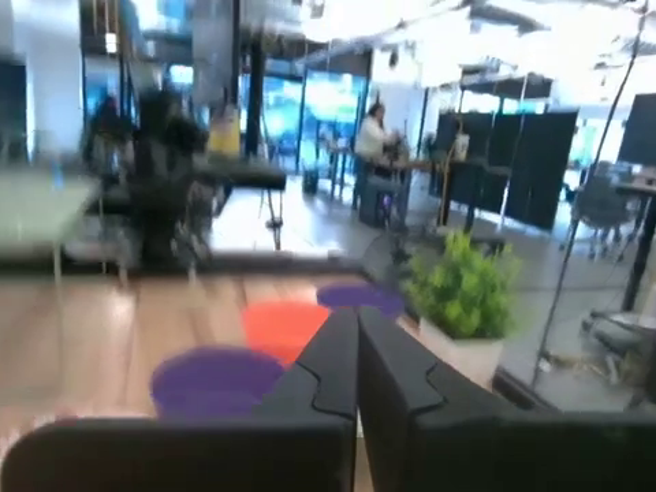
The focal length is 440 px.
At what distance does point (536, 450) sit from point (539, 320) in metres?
3.169

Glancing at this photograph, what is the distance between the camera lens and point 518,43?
416.6 centimetres

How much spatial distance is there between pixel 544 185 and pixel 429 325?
366.5 cm

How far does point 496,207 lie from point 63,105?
3824 millimetres

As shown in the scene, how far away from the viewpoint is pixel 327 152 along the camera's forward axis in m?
4.709

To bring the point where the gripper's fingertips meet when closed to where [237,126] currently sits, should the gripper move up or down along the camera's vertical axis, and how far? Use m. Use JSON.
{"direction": "up", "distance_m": 0.420}

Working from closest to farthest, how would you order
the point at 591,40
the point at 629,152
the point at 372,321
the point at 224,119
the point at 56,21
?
the point at 372,321, the point at 224,119, the point at 629,152, the point at 56,21, the point at 591,40

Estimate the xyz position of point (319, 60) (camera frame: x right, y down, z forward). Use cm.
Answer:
(-9.3, -185.2, 445.4)

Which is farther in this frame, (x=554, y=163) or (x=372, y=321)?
(x=554, y=163)

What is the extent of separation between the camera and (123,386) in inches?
16.75

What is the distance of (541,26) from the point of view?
12.904ft

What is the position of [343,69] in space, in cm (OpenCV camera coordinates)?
(15.5, -178.2, 449.2)

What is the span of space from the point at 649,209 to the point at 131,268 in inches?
115.59

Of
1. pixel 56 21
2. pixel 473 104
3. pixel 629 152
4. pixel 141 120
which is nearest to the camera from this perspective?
pixel 141 120

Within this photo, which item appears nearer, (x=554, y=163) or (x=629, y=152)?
(x=629, y=152)

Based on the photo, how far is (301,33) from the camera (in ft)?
13.870

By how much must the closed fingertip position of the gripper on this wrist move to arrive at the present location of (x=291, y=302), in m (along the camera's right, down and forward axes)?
(-0.053, 0.052, 0.450)

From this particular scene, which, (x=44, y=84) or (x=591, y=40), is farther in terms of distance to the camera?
(x=591, y=40)

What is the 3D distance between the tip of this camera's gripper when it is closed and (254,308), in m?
0.448

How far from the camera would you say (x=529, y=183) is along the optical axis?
3.821 meters

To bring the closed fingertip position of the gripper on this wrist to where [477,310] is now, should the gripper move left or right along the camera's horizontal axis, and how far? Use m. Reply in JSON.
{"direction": "right", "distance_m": 0.139}

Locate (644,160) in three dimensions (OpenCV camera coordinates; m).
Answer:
(1.851, -0.498, 2.642)

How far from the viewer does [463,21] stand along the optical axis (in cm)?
423.6

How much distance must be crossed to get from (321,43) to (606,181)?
2846 mm

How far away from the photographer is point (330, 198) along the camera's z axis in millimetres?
4823

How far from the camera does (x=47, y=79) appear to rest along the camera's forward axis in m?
3.448

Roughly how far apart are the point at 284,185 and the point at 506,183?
3.281m
